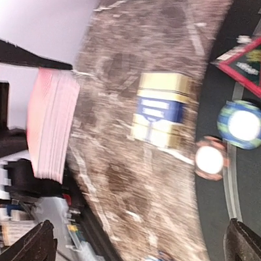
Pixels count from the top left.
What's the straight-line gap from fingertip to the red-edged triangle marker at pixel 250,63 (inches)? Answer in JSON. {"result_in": 7.1}
